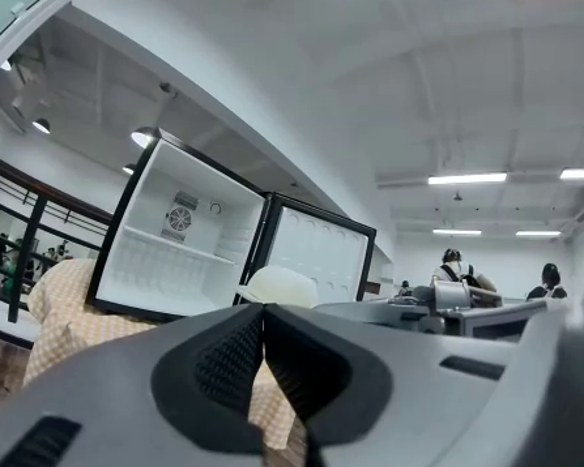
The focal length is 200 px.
Question: checking depth order, the spot at <199, 133> or the spot at <280, 39> nearer the camera?
A: the spot at <199, 133>
B: the spot at <280, 39>
Answer: B

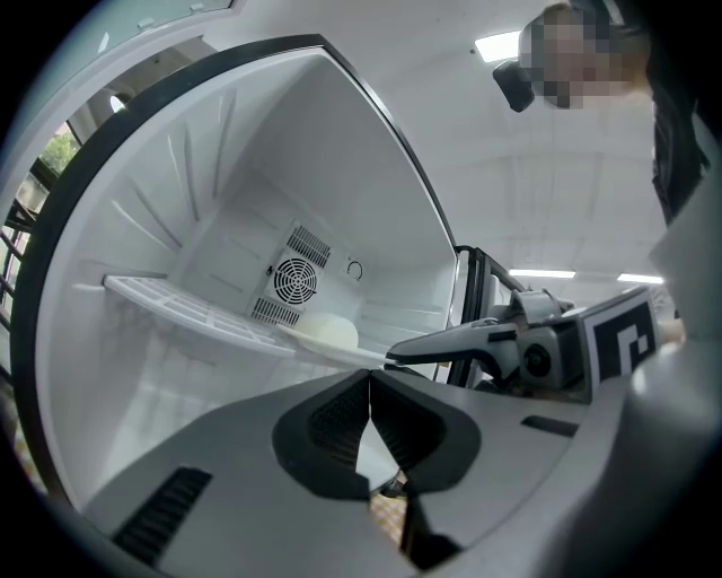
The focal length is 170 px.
Question: checking depth order, the spot at <257, 306> or the spot at <498, 316> nearer the camera?
A: the spot at <498, 316>
B: the spot at <257, 306>
Answer: A

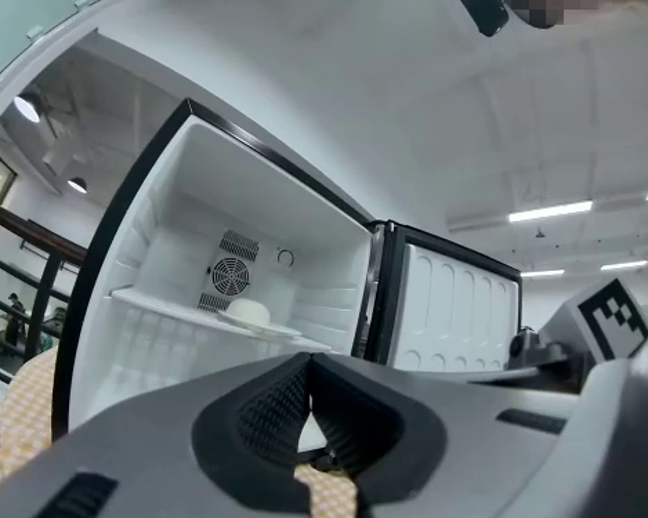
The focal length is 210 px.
Question: checking depth order, the spot at <355, 154> or the spot at <477, 346> nearer the camera?
A: the spot at <477, 346>
B: the spot at <355, 154>
Answer: A

